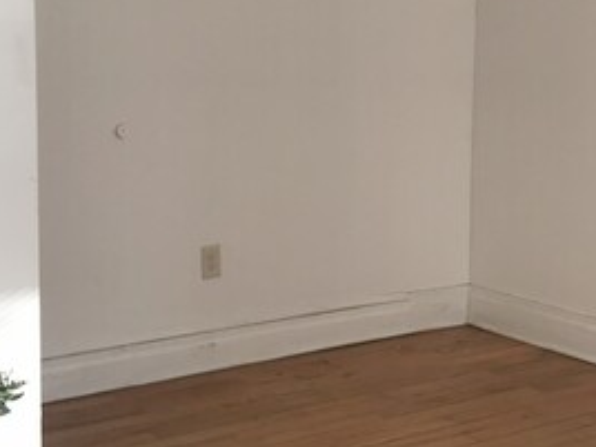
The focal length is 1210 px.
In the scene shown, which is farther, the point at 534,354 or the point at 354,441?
the point at 534,354

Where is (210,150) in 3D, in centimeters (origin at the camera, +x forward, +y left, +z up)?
(422, 31, 26)

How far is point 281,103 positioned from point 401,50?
59 centimetres

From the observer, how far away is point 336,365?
438 centimetres

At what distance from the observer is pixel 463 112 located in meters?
4.85

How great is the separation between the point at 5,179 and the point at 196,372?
159cm

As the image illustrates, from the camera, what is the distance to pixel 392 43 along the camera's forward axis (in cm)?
462

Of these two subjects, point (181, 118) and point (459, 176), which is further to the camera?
point (459, 176)

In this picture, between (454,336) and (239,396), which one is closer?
(239,396)

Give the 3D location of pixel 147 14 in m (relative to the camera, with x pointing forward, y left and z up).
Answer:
(4.01, 0.50, 0.70)

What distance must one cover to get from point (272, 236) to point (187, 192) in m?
0.40

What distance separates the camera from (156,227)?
163 inches

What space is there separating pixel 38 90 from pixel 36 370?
1.18m

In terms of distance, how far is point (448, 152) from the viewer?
4.84 metres

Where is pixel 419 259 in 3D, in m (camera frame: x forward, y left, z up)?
(4.82, -0.48, -0.14)

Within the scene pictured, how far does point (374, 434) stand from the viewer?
3676 millimetres

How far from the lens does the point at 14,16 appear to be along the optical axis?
9.20ft

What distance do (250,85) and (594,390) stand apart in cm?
159

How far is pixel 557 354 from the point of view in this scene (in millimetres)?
4530

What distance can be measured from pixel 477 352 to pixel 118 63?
5.66 feet

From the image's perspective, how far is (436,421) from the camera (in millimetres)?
3800
